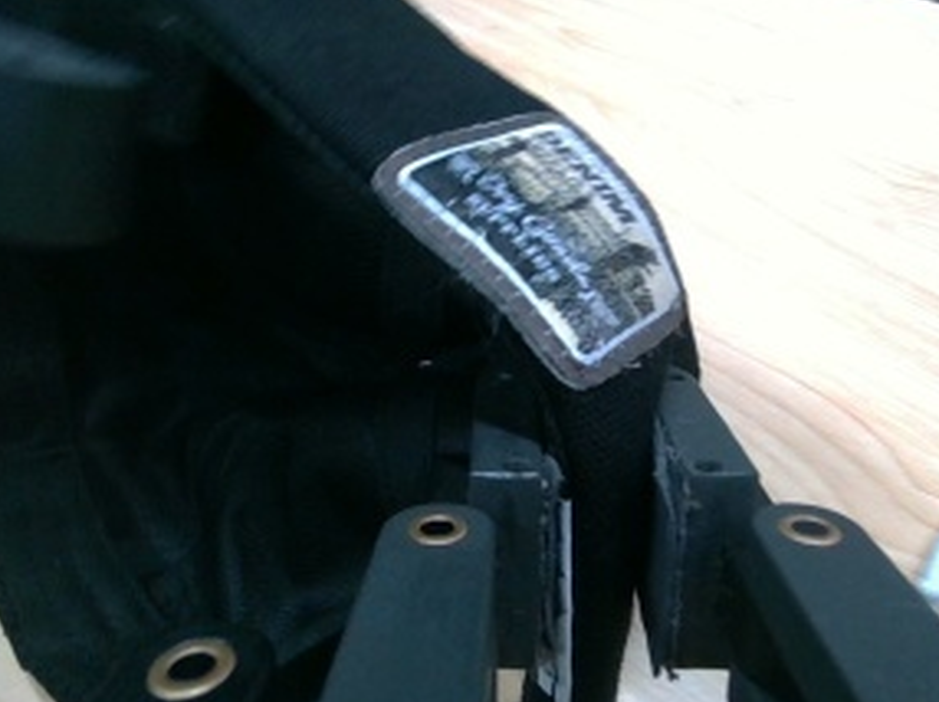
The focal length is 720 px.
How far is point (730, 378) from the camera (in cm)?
24.2
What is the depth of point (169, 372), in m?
0.222
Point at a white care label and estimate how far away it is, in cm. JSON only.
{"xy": [507, 191], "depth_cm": 8.4}
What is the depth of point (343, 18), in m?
0.091
